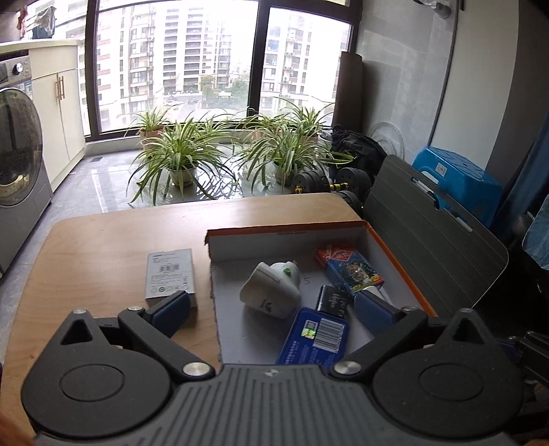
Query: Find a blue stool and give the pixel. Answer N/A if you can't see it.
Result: x=456, y=178
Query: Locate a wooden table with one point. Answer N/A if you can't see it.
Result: x=103, y=240
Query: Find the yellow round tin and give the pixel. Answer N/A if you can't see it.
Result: N/A
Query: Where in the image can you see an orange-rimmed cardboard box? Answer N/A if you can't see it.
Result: x=381, y=257
